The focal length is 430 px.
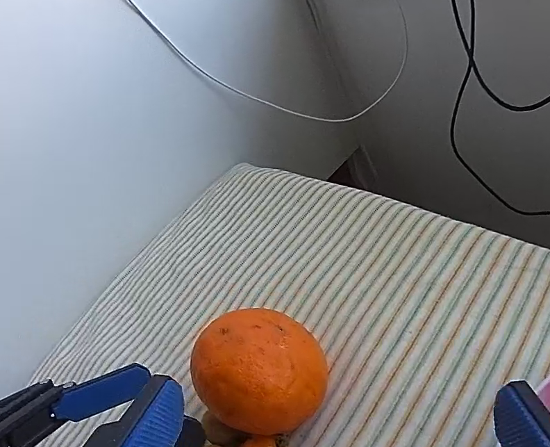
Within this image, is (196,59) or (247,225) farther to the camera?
(196,59)

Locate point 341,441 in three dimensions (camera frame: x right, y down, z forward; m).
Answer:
(0.033, 0.114, 0.202)

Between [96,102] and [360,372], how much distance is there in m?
0.327

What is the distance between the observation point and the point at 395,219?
0.303 metres

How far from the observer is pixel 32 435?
177 millimetres

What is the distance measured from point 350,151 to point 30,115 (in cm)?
44.0

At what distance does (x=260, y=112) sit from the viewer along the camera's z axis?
0.497 metres

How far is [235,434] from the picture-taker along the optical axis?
0.717 feet

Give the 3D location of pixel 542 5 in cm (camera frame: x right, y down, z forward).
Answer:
(22.6, -20.4, 29.1)

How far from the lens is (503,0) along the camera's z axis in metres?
0.316

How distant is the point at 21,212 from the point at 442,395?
0.364 m

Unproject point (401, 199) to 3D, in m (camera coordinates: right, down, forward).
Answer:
(0.187, -0.037, 0.622)

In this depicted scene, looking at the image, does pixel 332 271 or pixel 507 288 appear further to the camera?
pixel 332 271

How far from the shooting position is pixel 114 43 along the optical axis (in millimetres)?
364

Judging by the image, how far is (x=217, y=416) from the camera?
0.673 feet

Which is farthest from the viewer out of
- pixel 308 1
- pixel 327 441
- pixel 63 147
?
pixel 308 1

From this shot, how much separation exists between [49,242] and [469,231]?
359 mm

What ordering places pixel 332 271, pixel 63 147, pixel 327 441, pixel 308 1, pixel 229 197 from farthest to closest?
pixel 308 1 → pixel 229 197 → pixel 63 147 → pixel 332 271 → pixel 327 441

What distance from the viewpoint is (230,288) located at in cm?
32.5

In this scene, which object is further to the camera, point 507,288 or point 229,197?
point 229,197

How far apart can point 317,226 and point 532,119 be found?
0.262m

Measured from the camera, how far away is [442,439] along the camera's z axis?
0.587 ft

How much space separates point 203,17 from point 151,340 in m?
0.325
